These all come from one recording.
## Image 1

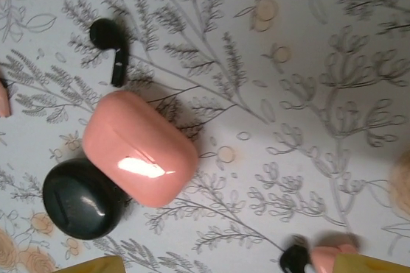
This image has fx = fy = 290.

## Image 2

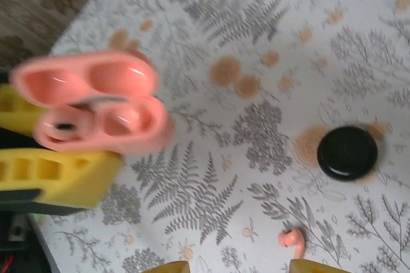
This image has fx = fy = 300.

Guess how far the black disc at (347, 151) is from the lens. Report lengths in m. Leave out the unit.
0.246
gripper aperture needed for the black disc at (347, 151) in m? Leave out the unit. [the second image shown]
0.048
